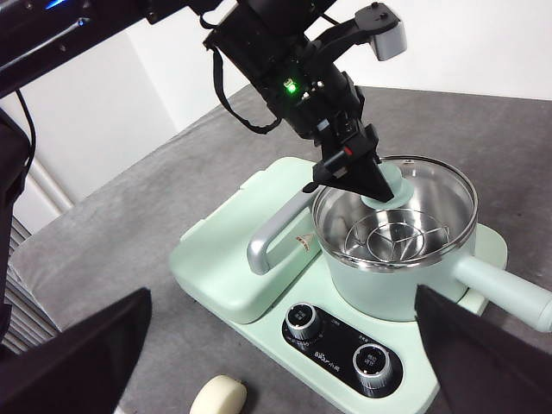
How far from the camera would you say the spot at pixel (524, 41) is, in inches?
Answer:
Somewhere near 25 in.
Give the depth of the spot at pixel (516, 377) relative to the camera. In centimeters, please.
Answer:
It's about 8 cm away.
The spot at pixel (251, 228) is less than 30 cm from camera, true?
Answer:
no
